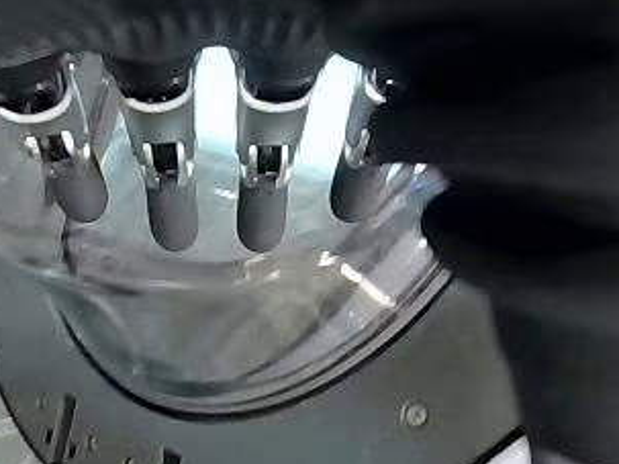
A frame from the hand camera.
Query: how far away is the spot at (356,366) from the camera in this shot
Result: Around 26.3 cm
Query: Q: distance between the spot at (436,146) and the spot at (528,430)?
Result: Around 3.7 cm
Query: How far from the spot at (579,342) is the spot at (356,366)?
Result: Around 20.3 cm
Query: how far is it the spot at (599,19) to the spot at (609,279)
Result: Around 2.2 cm
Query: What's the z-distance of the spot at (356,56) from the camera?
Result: Around 7.3 cm
